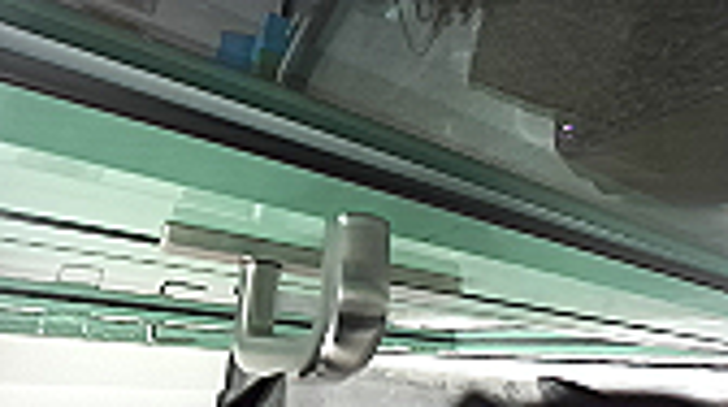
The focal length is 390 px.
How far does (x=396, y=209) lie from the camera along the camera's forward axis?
0.656 feet

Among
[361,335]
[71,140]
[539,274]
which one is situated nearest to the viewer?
[361,335]

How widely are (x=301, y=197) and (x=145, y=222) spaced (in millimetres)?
94

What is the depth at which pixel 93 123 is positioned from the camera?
5.66 inches

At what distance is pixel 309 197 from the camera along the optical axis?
0.177 metres

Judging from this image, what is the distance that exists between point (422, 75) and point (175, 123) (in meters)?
0.104

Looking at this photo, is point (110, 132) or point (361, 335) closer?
point (361, 335)

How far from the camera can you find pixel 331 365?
115 mm

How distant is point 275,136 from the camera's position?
0.577ft

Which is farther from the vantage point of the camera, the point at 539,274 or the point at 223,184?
the point at 539,274

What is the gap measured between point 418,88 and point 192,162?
9.6 cm

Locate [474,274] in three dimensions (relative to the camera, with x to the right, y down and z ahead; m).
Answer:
(0.075, 0.048, 0.263)

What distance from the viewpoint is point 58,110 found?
140 millimetres

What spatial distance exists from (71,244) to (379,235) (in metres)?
0.236

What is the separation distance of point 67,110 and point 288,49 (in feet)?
0.272

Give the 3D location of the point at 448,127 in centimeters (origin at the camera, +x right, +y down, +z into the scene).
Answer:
(3.9, -3.5, 18.0)

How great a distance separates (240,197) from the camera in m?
0.162

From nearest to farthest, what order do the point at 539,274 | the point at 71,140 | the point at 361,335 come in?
the point at 361,335 < the point at 71,140 < the point at 539,274

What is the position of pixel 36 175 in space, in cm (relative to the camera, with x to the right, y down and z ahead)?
(-13.3, -1.1, 15.9)

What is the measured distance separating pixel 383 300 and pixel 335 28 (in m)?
0.095

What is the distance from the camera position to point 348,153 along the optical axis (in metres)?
0.191

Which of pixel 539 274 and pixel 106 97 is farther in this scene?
pixel 539 274

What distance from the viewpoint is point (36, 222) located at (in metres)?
0.212
